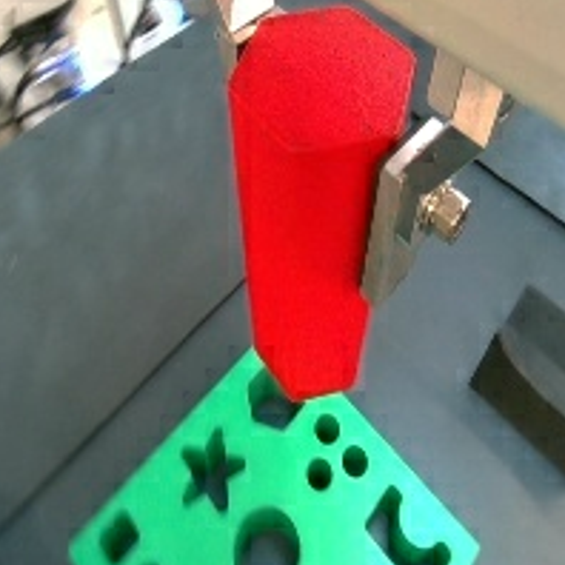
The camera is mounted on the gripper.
What is the distance between the spot at pixel (192,58) and the green board at pixel (232,395), measured point to point?
about 30.1 cm
Is the spot at pixel (192,58) or the green board at pixel (232,395) the nearer one?
the green board at pixel (232,395)
Is the gap between the camera and the spot at pixel (4,246) smaller than 18 cm? Yes or no?
no
Along the viewing direction, how far away is the spot at pixel (67,380)?
about 42.1 cm
Report the depth value at the spot at pixel (218,232).
about 50.4 cm
What is the distance between the spot at pixel (218,232) and the spot at pixel (67,380), measured point to point?
about 19.2 cm
Distance of the spot at pixel (118,389) from the lens?
about 44.9 cm
What is the depth value of the spot at pixel (380,400)?
about 45.6 cm
